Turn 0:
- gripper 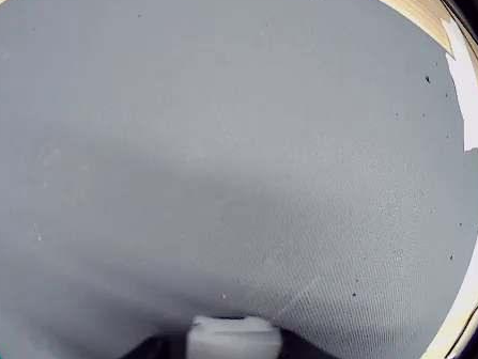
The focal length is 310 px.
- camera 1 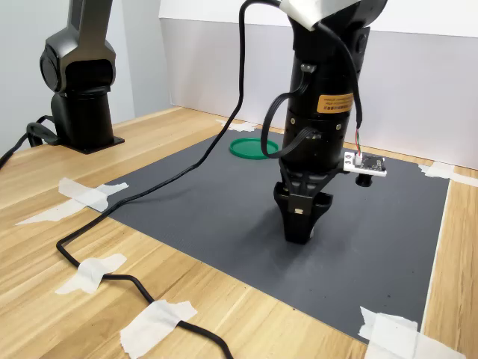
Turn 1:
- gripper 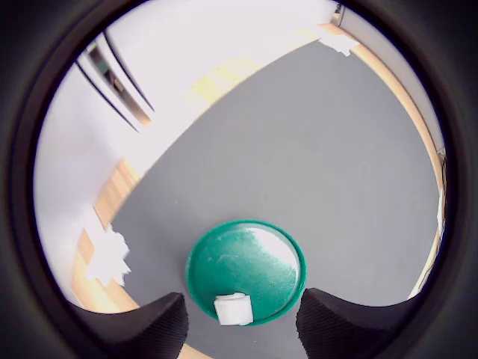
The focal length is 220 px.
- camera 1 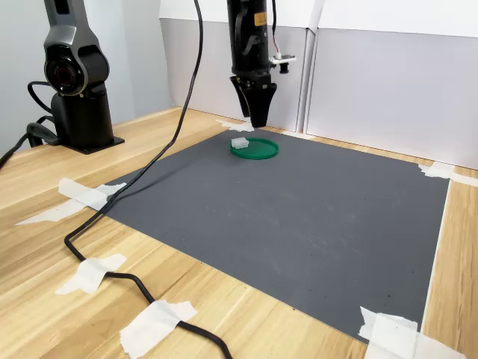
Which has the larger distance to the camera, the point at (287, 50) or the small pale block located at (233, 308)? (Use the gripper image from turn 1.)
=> the point at (287, 50)
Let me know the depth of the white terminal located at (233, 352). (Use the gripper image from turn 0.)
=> 6.6 cm
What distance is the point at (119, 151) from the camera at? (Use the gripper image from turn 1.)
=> 14.4 cm
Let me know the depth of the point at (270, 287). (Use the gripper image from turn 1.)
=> 13.4 cm
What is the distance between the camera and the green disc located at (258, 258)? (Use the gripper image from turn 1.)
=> 13.8 cm
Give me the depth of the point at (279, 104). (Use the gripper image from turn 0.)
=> 7.6 cm
